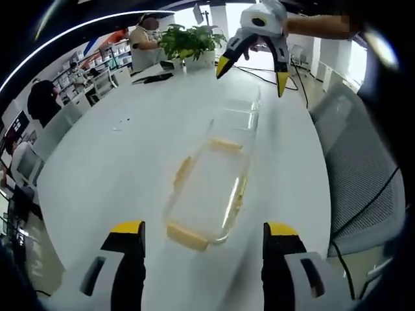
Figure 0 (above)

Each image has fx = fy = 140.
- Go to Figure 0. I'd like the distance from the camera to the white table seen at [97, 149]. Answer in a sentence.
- I'd estimate 0.338 meters.
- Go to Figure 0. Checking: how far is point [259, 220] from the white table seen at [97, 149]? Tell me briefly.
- 0.470 meters or so.
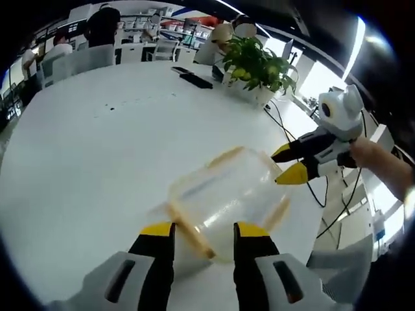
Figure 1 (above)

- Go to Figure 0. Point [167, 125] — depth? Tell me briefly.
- 0.348 meters or so.
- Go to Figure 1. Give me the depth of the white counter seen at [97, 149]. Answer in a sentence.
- The depth is 0.203 meters.
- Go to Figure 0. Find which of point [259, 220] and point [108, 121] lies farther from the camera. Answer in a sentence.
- It would be point [108, 121].
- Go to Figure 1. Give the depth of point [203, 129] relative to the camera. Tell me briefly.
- Maybe 0.339 meters.
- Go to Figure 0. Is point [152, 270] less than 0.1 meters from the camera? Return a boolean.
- False
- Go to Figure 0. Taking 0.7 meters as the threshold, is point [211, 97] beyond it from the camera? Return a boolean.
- False
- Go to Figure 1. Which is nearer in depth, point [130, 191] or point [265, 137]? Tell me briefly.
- Point [130, 191], it seems.
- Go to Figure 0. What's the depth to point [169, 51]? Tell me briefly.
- Maybe 0.623 meters.
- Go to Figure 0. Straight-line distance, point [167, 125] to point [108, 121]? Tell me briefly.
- approx 0.311 meters
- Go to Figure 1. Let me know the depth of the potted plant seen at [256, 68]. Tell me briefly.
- 0.466 meters from the camera.
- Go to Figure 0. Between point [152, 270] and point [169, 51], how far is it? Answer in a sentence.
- I get 0.963 meters.
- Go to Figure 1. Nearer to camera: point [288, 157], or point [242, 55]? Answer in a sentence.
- That would be point [288, 157].
